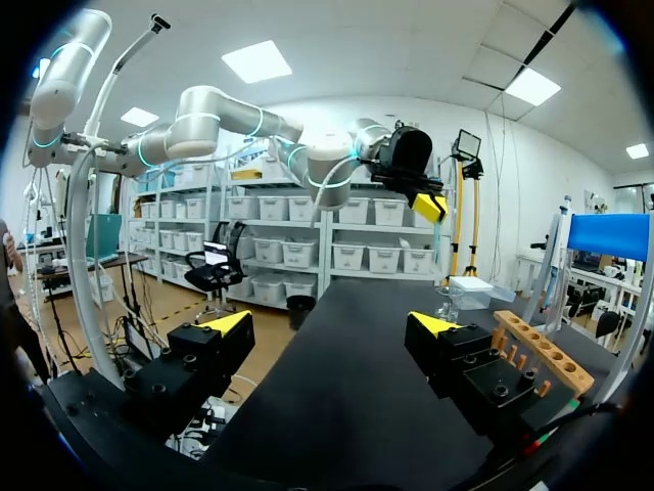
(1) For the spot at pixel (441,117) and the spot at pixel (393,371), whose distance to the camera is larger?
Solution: As for the spot at pixel (441,117) and the spot at pixel (393,371), the farther away is the spot at pixel (441,117).
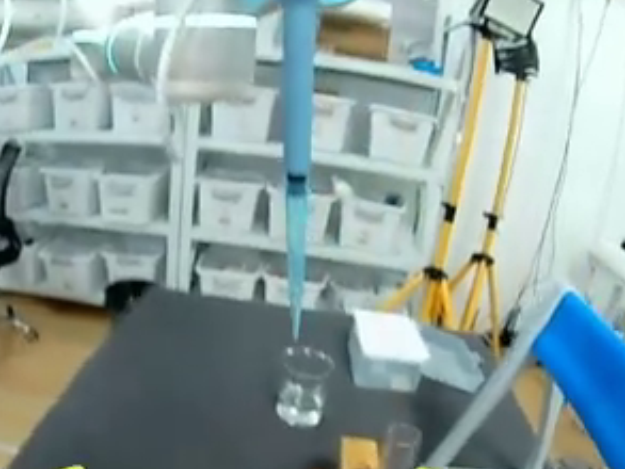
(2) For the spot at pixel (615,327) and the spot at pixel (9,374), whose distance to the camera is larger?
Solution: As for the spot at pixel (615,327) and the spot at pixel (9,374), the farther away is the spot at pixel (615,327).
